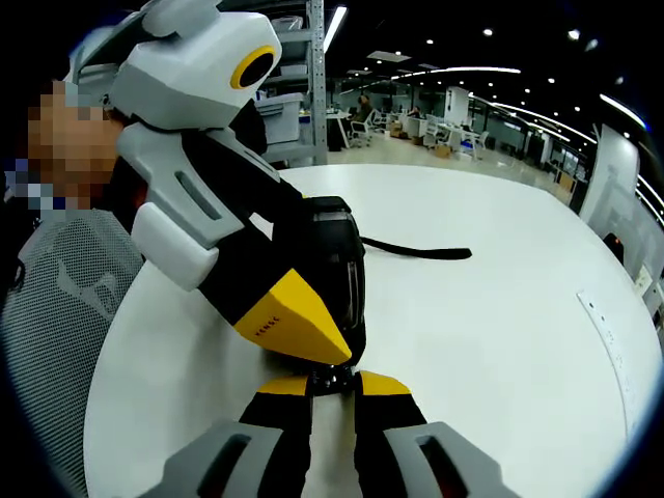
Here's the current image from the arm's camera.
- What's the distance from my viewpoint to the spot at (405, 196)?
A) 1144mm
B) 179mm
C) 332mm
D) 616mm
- C)
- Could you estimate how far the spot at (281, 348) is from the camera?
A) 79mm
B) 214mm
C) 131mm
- A)
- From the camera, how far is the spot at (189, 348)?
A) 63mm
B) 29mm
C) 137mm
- C)
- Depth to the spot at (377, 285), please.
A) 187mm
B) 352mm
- A)
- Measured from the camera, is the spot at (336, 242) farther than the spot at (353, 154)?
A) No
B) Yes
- A)
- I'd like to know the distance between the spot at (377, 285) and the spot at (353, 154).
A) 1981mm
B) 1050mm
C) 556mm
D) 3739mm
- D)
